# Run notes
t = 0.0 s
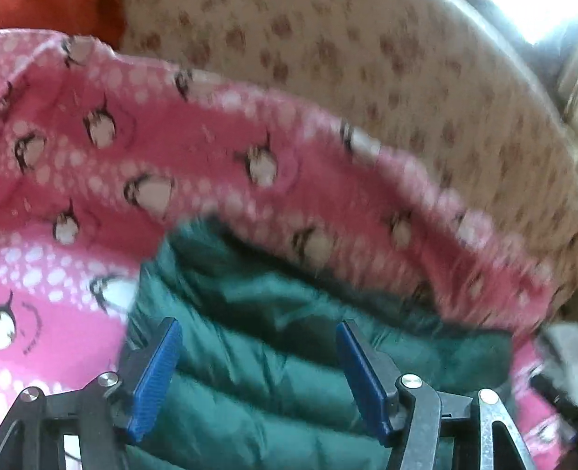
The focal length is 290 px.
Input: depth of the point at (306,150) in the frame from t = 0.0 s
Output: 10.3 in
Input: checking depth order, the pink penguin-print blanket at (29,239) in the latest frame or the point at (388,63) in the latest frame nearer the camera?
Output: The pink penguin-print blanket at (29,239) in the latest frame
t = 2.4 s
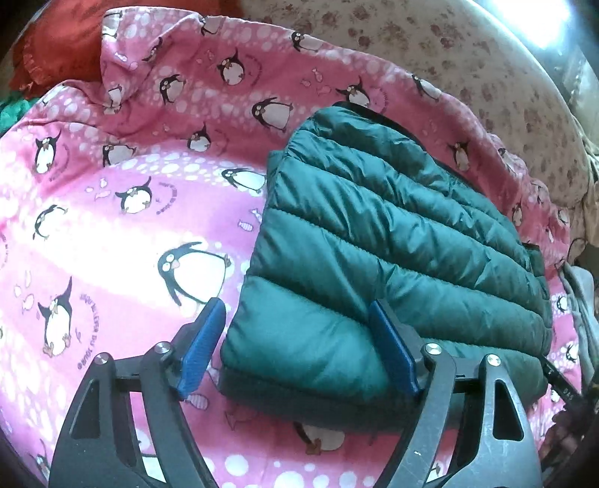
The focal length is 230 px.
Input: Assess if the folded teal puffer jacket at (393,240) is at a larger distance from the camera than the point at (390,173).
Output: Nope
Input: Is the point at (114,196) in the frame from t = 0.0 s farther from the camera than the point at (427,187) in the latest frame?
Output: Yep
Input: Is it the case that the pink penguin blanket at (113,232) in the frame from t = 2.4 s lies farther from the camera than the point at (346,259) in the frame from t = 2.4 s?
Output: Yep
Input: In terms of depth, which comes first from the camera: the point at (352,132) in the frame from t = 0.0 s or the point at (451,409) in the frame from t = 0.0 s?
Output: The point at (451,409) in the frame from t = 0.0 s
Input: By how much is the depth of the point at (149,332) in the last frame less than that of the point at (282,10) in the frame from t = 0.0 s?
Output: 5.5 in
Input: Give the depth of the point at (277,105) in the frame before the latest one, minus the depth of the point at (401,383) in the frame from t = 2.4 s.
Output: 7.3 in
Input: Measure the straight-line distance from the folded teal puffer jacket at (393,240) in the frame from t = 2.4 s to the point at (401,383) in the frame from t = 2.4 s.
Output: 2.8 in
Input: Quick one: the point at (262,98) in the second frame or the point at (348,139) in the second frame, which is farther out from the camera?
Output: The point at (262,98) in the second frame
